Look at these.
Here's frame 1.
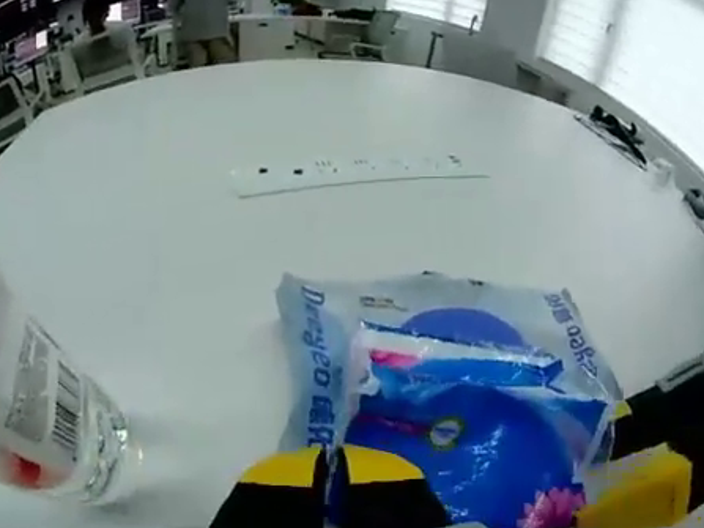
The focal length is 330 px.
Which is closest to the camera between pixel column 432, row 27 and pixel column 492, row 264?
pixel column 492, row 264
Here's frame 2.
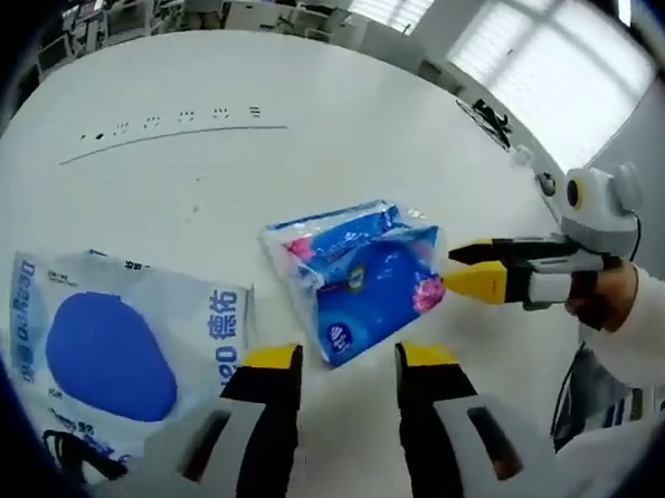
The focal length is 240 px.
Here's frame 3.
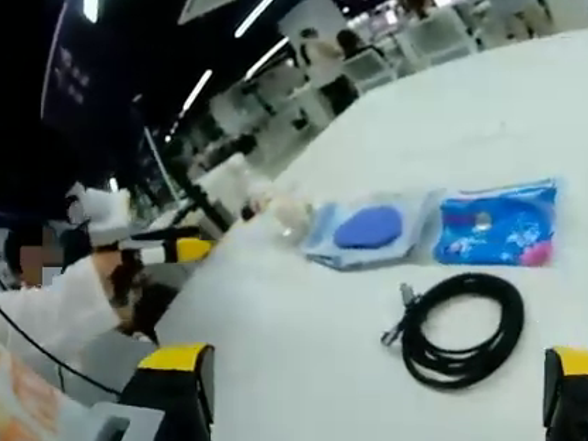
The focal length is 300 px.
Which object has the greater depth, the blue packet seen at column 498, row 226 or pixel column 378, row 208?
pixel column 378, row 208
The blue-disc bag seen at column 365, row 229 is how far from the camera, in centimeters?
39.3 cm
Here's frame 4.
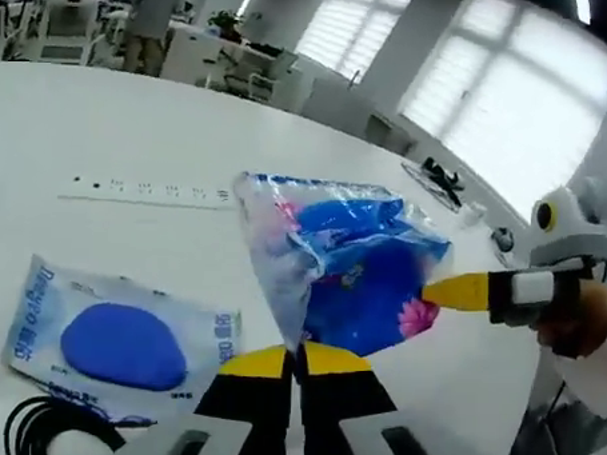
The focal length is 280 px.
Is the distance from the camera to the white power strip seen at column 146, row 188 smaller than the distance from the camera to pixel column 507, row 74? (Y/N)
Y
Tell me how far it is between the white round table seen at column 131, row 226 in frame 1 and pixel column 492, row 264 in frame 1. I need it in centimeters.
30.3 cm
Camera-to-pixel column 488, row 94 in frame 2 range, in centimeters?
146.8 cm
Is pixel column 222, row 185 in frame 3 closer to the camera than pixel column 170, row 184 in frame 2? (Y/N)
N
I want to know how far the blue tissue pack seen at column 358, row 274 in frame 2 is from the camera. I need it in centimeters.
16.5 cm
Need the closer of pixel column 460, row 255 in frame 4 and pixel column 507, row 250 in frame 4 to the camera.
pixel column 460, row 255 in frame 4
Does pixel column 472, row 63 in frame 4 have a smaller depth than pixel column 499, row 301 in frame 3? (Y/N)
N
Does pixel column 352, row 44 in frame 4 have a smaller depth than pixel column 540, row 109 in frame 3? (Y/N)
N
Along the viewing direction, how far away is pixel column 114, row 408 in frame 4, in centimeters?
14.5 cm
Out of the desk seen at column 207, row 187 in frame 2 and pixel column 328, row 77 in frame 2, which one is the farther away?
pixel column 328, row 77 in frame 2
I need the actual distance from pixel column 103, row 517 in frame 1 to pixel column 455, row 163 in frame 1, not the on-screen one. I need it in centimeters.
45.9 cm
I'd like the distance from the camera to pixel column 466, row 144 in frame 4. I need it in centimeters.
205.0 cm
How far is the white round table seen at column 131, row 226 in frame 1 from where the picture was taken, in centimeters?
23.4 cm
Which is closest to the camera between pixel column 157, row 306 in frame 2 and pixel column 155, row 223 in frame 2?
pixel column 157, row 306 in frame 2
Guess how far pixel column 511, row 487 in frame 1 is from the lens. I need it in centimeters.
10.9 cm
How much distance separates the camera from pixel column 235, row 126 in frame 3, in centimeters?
519.7 cm
